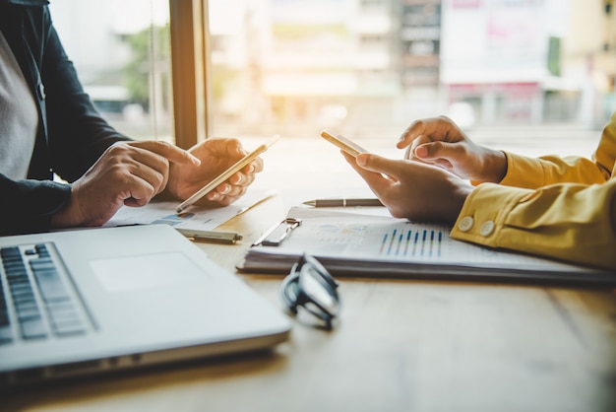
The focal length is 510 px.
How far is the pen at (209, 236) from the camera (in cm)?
77.9
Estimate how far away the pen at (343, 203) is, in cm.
97.9
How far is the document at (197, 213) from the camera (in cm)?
94.2
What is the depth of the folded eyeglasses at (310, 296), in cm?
48.5
